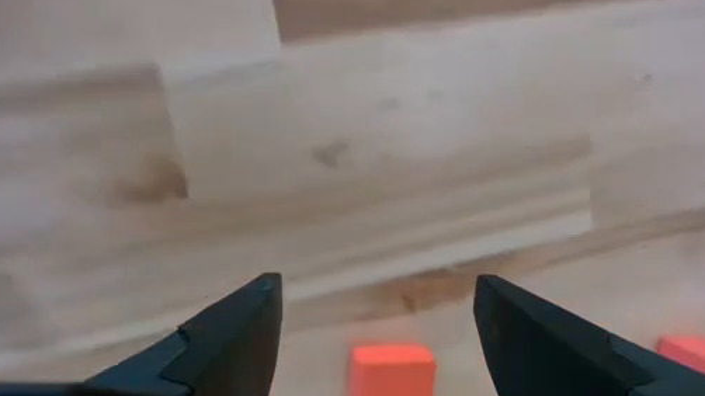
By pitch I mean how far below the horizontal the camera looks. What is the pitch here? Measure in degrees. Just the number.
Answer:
75
